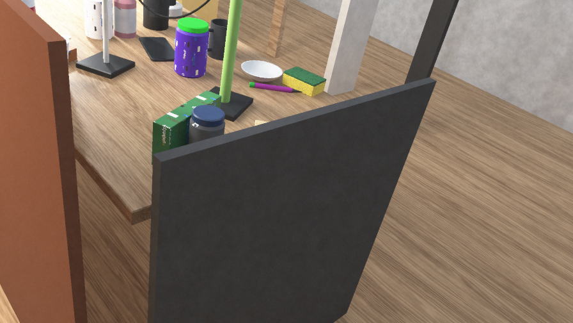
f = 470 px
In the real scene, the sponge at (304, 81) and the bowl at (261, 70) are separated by 0.15 m, point to point.
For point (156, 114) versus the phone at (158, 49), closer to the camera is point (156, 114).
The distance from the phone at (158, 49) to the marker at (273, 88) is 0.35 m.
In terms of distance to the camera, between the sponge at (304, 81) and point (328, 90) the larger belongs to point (328, 90).
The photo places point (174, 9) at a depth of 1.52 m.
